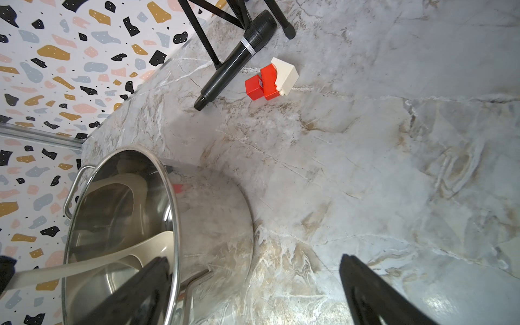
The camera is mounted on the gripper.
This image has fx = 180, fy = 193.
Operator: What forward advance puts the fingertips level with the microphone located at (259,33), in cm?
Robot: Approx. 34.7 centimetres.
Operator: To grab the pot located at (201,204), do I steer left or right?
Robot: Left, as far as I can tell.
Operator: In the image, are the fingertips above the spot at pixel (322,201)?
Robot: No.
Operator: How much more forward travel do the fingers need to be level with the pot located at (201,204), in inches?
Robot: 4.4 inches ahead.
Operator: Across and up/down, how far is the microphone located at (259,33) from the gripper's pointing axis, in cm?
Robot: The gripper should go 0.2 centimetres to the right and 13.7 centimetres up.
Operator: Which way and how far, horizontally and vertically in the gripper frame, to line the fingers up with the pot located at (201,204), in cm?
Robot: The sideways and vertical offset from the gripper's axis to the pot located at (201,204) is 6.7 centimetres to the left and 5.3 centimetres down.
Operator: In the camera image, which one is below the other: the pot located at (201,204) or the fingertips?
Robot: In the camera image, the fingertips are below the pot located at (201,204).
